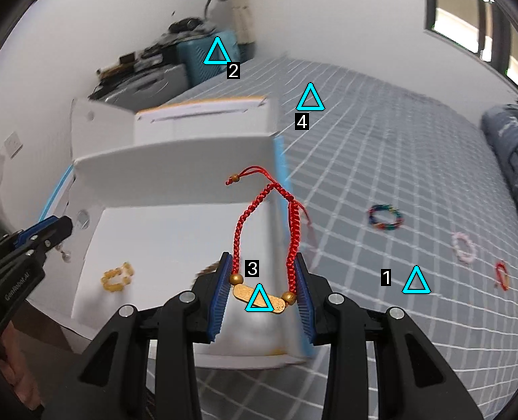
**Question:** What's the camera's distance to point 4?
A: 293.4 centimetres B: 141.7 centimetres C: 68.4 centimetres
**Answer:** C: 68.4 centimetres

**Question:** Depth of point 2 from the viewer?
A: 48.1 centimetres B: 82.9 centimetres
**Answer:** B: 82.9 centimetres

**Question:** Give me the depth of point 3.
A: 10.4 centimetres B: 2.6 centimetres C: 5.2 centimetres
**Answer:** A: 10.4 centimetres

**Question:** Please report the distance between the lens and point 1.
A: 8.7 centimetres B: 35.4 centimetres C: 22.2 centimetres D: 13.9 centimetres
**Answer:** C: 22.2 centimetres

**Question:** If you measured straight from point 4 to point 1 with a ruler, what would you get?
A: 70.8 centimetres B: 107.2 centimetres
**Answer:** A: 70.8 centimetres

